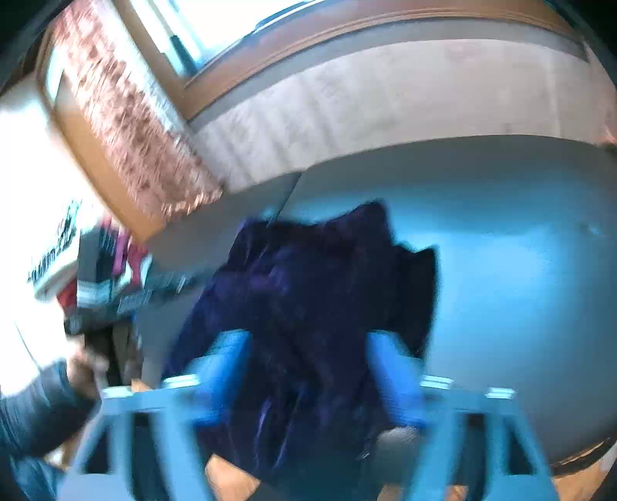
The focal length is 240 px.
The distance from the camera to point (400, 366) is 7.7 cm.
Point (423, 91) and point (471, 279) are 51.0 cm apart.
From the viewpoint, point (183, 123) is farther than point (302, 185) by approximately 16.2 cm.
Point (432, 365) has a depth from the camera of 14.5 cm.
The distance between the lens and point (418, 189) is 28.0 cm.
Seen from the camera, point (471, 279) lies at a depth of 17.2 cm.
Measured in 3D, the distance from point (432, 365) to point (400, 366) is 9.5 cm.
